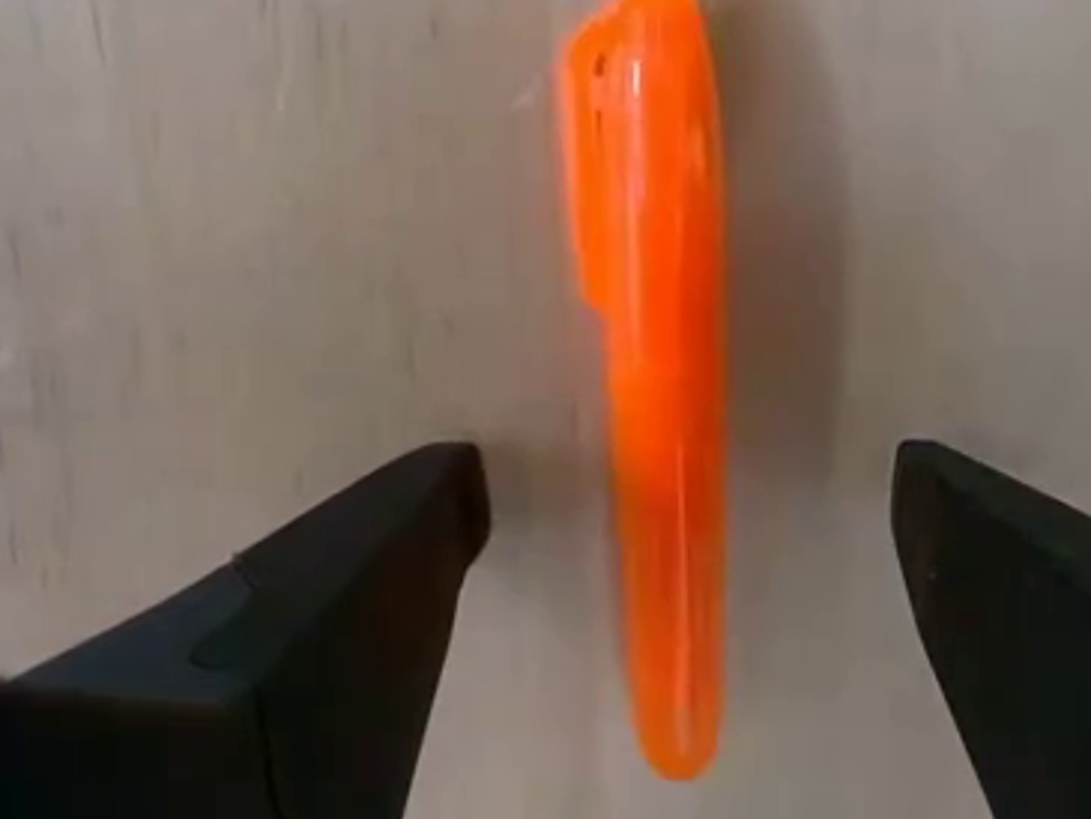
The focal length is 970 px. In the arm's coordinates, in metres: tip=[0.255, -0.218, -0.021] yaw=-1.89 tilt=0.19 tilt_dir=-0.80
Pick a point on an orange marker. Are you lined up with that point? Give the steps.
Orange marker: at (653, 345)
Spot straight below the gripper: (693, 492)
Gap right in the image: about -0.008 m
Gap up in the image: about 0.023 m
Image right, in the arm's axes = (cos(yaw), sin(yaw)) = (cos(-1.89), sin(-1.89)) = (-0.314, -0.949)
Image up, in the arm's axes = (-sin(yaw), cos(yaw)) = (0.949, -0.314)
Move = gap right * image right + gap up * image up = -0.008 * (-0.314, -0.949) + 0.023 * (0.949, -0.314) = (0.024, 0.000) m
New position = tip + move = (0.255, -0.218) + (0.024, 0.000) = (0.279, -0.218) m
Distance to move = sqrt(0.024^2 + 0.000^2) = 0.024 m
Lined up (within 0.02 m)? 0.024 >= 0.02, so no
